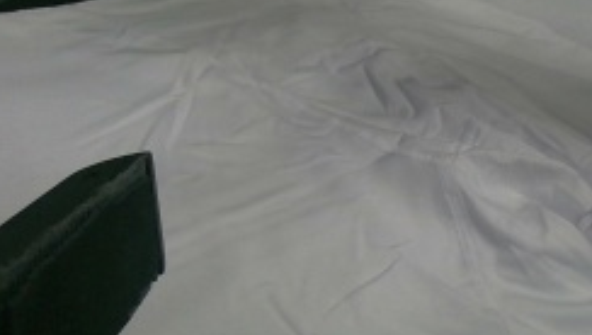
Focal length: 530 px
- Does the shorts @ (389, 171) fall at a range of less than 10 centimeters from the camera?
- No.
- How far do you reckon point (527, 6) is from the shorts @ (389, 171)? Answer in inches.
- 11.0 inches.
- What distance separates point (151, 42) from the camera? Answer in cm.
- 30.8 centimeters.
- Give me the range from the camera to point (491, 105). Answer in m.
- 0.298 meters.
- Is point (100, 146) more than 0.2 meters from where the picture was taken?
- Yes.
